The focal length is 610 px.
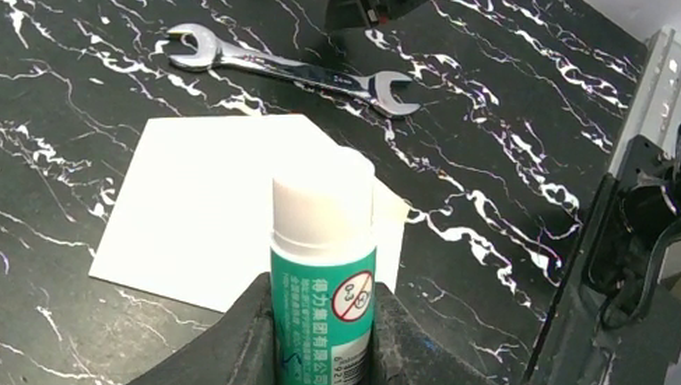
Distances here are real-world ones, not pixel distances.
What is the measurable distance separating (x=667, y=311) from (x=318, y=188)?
57.4 centimetres

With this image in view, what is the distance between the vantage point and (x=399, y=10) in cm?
47.4

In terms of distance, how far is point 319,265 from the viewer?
4.05 inches

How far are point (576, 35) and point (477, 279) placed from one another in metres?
0.343

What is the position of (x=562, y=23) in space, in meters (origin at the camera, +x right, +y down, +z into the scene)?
(0.251, -0.191, 0.691)

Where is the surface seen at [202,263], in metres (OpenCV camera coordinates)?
(-0.100, 0.052, 0.434)

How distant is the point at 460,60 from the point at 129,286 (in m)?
0.385

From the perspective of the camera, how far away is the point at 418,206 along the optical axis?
521 mm

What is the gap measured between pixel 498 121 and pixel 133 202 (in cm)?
35.1

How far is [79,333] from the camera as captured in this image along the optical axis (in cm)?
38.9

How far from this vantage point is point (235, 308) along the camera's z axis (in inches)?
4.62

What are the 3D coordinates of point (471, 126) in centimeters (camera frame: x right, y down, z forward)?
(12.5, -6.2, 57.9)

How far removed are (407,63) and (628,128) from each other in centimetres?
26.1

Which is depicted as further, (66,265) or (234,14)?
(234,14)

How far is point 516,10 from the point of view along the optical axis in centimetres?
67.4

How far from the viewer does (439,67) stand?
0.597 metres

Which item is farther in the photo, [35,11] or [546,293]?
[546,293]

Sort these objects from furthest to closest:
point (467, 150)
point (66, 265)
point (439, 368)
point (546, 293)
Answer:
point (467, 150) > point (546, 293) > point (66, 265) > point (439, 368)

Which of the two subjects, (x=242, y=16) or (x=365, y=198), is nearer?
(x=365, y=198)

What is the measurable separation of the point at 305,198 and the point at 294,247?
0.010m

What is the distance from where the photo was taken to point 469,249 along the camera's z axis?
1.705 feet

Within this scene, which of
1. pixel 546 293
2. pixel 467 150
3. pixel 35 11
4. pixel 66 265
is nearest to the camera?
pixel 66 265

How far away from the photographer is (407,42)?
598mm
